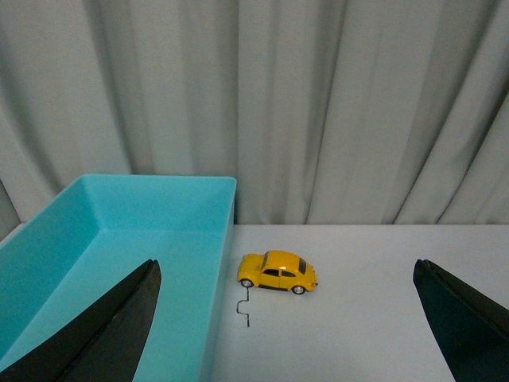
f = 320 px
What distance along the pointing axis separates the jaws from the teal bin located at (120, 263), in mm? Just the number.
276

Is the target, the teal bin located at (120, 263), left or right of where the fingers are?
left

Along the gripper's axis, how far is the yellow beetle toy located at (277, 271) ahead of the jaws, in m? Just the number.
0.232

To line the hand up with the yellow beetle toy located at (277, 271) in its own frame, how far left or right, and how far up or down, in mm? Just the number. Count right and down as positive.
23, 224

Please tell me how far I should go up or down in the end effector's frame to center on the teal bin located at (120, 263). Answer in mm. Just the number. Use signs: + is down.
249

